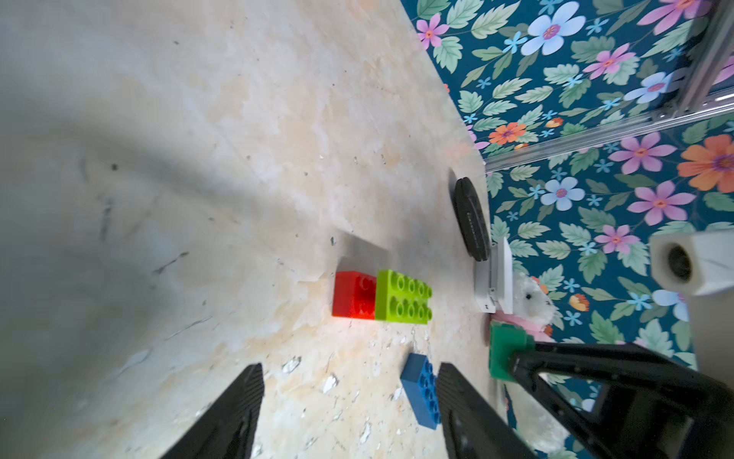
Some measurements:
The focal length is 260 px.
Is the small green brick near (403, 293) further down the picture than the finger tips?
no
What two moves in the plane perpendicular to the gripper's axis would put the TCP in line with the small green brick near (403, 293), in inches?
1.4 right / 1.2 down
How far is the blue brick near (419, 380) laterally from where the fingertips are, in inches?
2.4 right
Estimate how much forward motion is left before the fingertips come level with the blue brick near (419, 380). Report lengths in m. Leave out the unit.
0.096
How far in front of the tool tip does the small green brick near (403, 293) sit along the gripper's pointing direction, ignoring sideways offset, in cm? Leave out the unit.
8.1
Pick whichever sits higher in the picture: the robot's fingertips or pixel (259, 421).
the robot's fingertips
